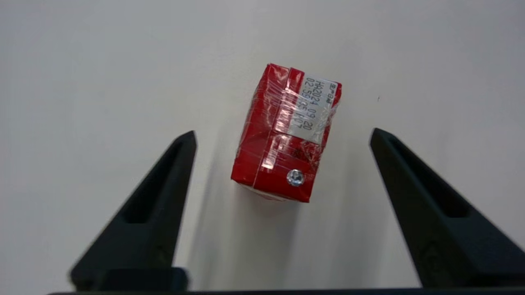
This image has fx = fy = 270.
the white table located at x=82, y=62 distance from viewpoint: 183 mm
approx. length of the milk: 49 mm
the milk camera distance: 97 mm
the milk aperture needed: 31 mm
